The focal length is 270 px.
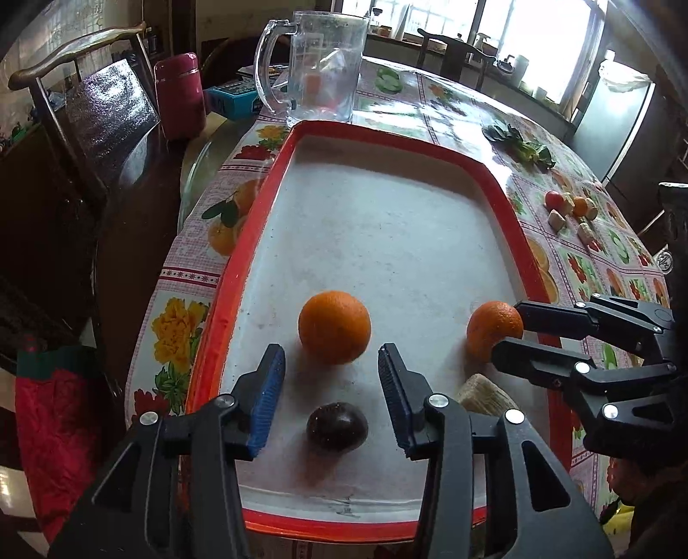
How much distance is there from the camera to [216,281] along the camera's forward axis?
0.510 ft

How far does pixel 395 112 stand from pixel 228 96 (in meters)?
0.245

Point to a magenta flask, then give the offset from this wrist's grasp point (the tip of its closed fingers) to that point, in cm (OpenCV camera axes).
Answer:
[179,97], offset (-20.8, -29.0, 12.5)

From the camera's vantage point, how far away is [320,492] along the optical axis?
0.318 ft

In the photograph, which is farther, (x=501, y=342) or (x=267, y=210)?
(x=267, y=210)

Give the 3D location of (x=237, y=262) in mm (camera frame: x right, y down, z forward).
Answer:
(-49, -10, 132)

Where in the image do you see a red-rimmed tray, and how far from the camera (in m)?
[401, 208], 0.210 m

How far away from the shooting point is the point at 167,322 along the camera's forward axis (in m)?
0.138

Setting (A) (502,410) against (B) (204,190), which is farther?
(B) (204,190)

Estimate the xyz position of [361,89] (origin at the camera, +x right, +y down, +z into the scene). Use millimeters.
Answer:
(50, -313, 347)

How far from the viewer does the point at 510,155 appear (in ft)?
1.138

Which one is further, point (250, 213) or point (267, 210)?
point (267, 210)

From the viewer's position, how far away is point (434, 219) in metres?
0.210

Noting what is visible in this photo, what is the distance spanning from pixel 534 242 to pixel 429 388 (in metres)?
0.246

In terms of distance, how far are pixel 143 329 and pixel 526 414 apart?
25.6cm

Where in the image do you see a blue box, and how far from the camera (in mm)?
(234, 101), 262 mm

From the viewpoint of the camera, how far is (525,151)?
1.094 ft

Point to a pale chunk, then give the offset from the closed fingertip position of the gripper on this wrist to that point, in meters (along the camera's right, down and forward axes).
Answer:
(484, 398), offset (0.077, 0.023, -0.024)

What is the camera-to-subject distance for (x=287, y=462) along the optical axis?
0.103m

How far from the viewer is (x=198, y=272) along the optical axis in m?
0.158

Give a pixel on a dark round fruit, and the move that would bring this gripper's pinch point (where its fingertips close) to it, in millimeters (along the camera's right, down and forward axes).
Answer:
(336, 427), offset (3, 24, -35)

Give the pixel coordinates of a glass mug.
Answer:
[320,65]

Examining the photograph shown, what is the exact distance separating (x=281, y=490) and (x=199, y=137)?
41.3 centimetres
